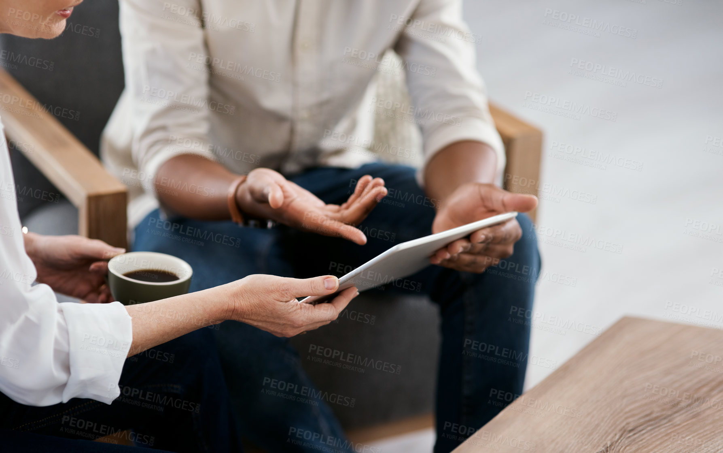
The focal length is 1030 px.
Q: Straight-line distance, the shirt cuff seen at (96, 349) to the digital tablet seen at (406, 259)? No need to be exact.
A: about 32 cm
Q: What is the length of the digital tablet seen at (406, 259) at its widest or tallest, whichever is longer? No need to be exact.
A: about 23 cm
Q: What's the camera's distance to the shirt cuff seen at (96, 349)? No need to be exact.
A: about 92 cm
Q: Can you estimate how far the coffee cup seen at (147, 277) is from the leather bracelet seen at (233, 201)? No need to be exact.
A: about 18 cm
